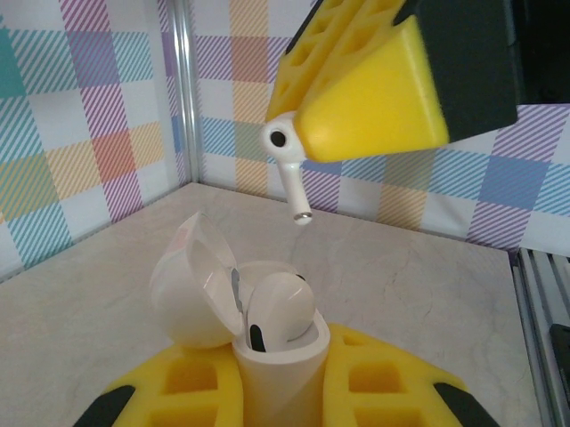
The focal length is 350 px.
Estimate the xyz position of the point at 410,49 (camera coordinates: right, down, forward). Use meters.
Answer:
(0.030, -0.038, 0.079)

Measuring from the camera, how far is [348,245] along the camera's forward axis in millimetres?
636

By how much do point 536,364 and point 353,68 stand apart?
48.8 centimetres

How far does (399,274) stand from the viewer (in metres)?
0.560

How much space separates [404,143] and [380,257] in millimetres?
537

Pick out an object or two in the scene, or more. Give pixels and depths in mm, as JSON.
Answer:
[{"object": "open charging case", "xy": [272, 368], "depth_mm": 64}, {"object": "white earbud", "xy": [287, 164], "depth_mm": 93}]

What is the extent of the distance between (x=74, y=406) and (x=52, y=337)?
11.6cm

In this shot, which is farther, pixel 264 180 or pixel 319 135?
pixel 264 180

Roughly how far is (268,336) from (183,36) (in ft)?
2.693

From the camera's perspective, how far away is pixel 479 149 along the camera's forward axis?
608mm

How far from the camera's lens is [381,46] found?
0.263ft

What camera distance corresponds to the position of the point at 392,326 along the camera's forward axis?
45.9cm

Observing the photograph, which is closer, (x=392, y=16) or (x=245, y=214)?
(x=392, y=16)

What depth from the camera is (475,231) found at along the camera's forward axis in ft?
2.178

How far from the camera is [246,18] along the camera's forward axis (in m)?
0.699

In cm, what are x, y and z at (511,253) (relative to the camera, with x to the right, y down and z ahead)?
(43.0, 7.1, 64.2)

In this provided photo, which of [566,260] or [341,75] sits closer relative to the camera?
[341,75]

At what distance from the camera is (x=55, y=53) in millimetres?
550
